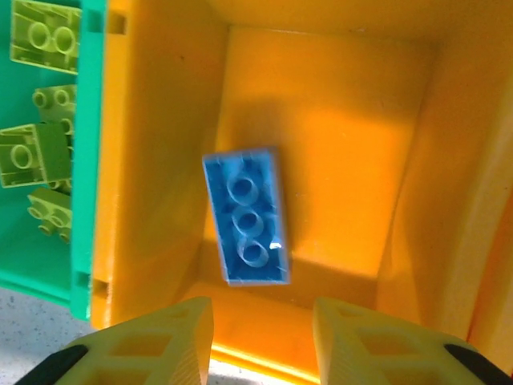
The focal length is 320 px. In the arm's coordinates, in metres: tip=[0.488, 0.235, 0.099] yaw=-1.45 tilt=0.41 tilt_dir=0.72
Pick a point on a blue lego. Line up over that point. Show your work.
Blue lego: at (246, 216)
Spot straight below the gripper: (290, 255)
Offset right in the picture ~ -0.020 m
Offset up in the picture ~ 0.019 m
Picture right, in the arm's axes = (cos(yaw), sin(yaw)) = (cos(-1.45), sin(-1.45)) = (0.121, -0.993)
Picture up, in the arm's axes = (-sin(yaw), cos(yaw)) = (0.993, 0.121)
Move = offset right * picture right + offset up * picture up = -0.020 * (0.121, -0.993) + 0.019 * (0.993, 0.121) = (0.016, 0.022) m
Goal = tip + move = (0.488, 0.235) + (0.016, 0.022) = (0.504, 0.257) m
Distance to move = sqrt(0.016**2 + 0.022**2) = 0.027 m
Already lined up (within 0.02 m)? 0.027 >= 0.02, so no
